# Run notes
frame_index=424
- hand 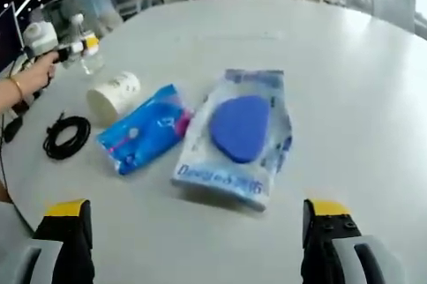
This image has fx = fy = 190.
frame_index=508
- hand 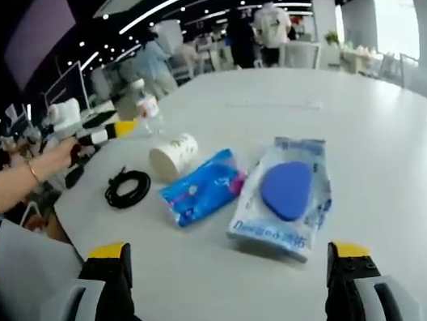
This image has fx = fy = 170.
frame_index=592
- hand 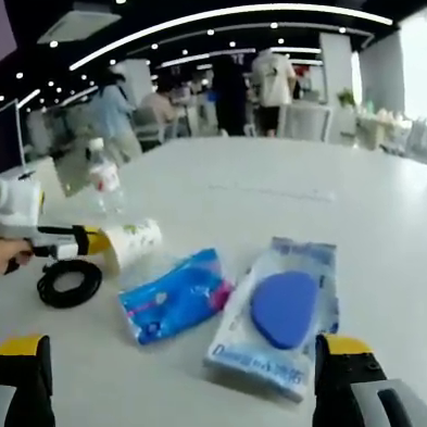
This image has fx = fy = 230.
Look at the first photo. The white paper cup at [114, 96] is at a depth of 0.273 m.
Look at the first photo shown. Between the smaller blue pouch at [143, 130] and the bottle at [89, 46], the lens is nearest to the smaller blue pouch.
